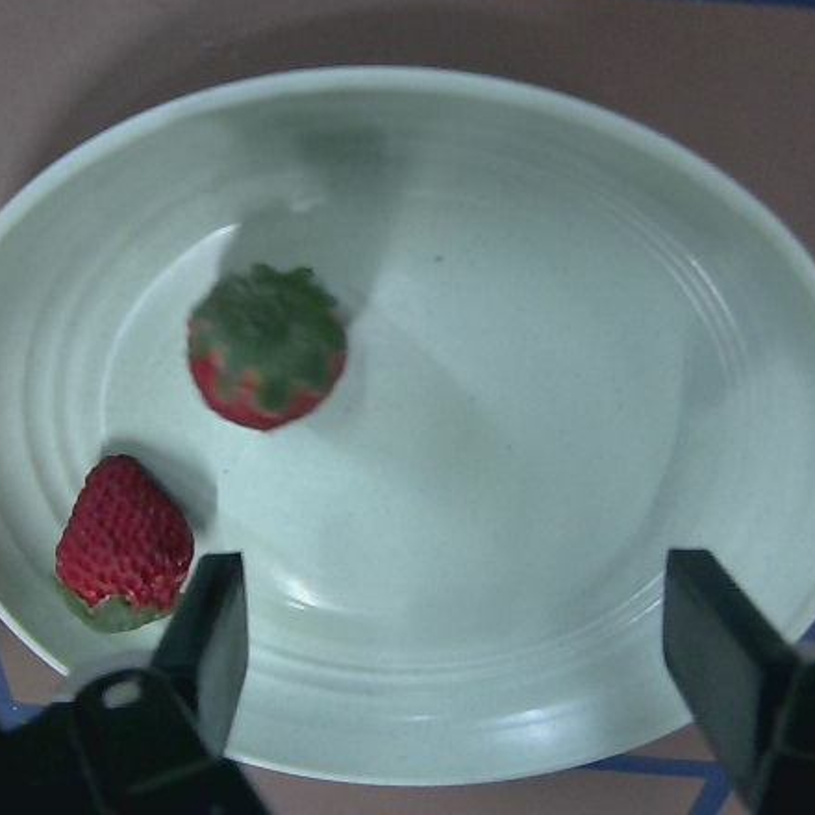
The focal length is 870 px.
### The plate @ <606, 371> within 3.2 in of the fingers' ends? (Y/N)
Y.

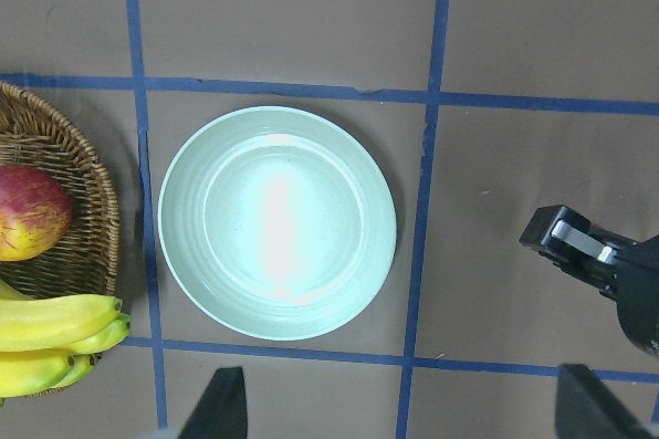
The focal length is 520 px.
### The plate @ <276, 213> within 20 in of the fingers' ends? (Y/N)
Y.

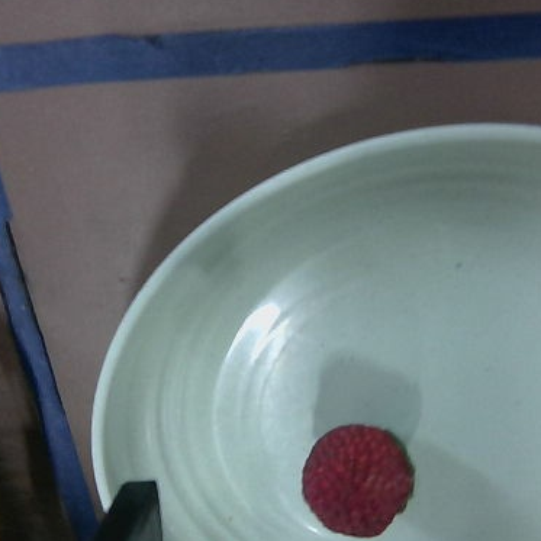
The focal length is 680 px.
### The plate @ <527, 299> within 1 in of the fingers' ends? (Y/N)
N.

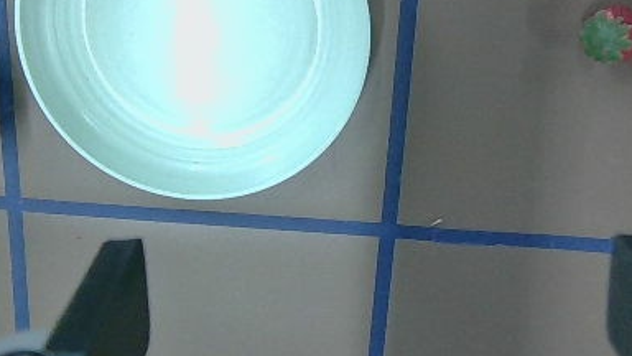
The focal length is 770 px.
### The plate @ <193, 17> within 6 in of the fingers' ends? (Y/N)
N.

